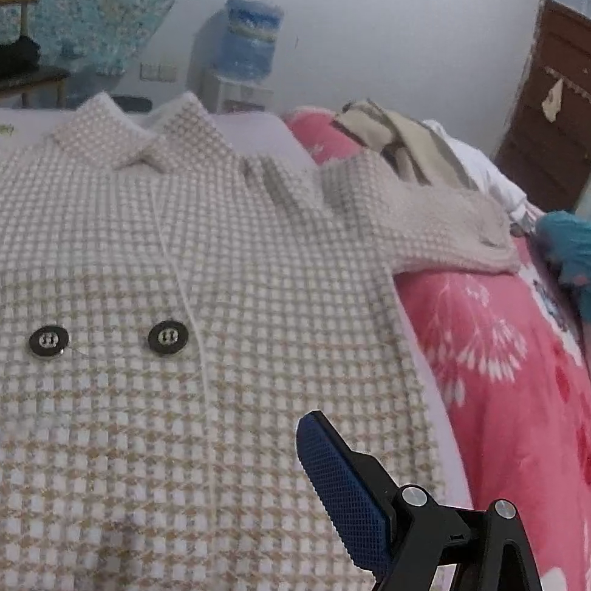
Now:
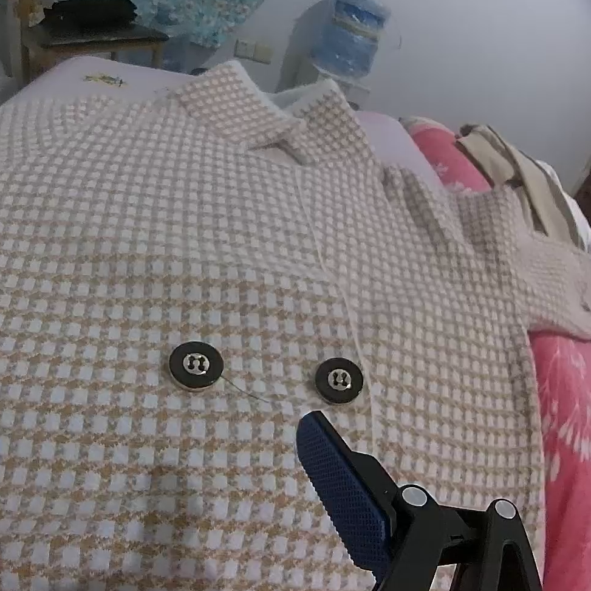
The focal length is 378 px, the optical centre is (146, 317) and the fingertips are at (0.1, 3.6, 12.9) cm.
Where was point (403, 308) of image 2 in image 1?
[246, 274]
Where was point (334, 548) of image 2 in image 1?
[192, 471]
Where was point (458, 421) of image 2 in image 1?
[309, 359]
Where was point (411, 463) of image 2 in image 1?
[254, 398]
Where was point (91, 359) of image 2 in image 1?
out of view
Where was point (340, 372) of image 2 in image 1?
[168, 330]
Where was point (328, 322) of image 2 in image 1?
[160, 295]
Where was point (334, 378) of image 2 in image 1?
[163, 336]
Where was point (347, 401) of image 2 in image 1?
[175, 352]
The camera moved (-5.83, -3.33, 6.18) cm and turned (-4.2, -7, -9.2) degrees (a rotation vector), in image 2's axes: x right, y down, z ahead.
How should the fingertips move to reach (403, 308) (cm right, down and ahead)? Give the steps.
Same point in image 1: (246, 274)
Lens distortion: too large to triangulate
Estimated depth ≈ 22.2 cm
Right of the camera ≈ 18.2 cm
Down from the camera ≈ -0.6 cm
From the fingertips = (right, down, depth) - fingertips = (18.2, -0.6, 22.2) - (0.1, 3.6, 12.9) = (18.1, -4.2, 9.3) cm
Between the fingers? no
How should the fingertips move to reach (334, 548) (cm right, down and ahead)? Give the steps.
Same point in image 1: (192, 471)
Lens distortion: too large to triangulate
Estimated depth ≈ 12.8 cm
Right of the camera ≈ 8.3 cm
Down from the camera ≈ 10.3 cm
From the fingertips = (right, down, depth) - fingertips = (8.3, 10.3, 12.8) - (0.1, 3.6, 12.9) = (8.2, 6.7, -0.1) cm
Between the fingers? no
